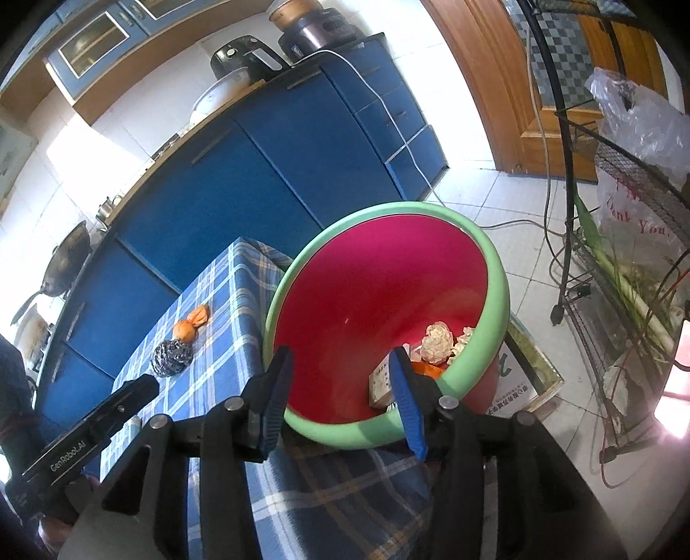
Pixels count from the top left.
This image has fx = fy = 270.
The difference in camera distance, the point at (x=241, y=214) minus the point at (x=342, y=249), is 395 millimetres.
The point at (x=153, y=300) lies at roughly 620 millimetres from the camera.
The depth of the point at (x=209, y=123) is 569 millimetres.
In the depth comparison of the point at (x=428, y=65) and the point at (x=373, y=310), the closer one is the point at (x=373, y=310).
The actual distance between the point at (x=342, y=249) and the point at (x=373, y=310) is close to 112 millimetres.
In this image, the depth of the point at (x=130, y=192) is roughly 474 millimetres.
